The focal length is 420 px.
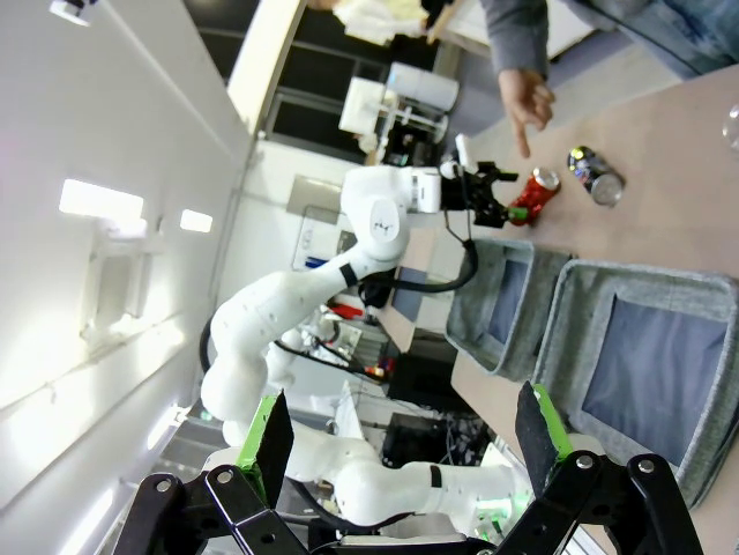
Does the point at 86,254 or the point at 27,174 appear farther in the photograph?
the point at 86,254

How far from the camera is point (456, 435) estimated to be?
2616mm

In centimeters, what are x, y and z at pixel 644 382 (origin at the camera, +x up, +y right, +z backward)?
(-10.9, 32.3, -41.5)

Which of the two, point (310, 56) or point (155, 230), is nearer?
point (155, 230)

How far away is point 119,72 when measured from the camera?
215.7 centimetres

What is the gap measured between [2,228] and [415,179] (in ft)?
6.477

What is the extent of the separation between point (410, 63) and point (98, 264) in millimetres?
4221

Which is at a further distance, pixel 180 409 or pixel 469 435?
pixel 180 409

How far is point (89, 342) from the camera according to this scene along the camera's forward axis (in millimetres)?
2452

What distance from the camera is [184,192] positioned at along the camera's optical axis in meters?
3.696

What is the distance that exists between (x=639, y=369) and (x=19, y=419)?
2.582 m

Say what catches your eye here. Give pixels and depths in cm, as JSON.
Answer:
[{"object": "red can", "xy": [535, 194], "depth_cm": 73.5}]

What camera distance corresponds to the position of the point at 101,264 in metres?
2.507

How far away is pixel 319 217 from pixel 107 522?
13.877 feet

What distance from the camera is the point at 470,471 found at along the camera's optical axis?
86.7 cm

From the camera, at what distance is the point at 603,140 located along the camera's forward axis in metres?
0.587

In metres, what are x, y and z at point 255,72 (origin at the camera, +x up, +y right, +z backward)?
(2.470, -1.285, -4.322)

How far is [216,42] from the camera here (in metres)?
4.039
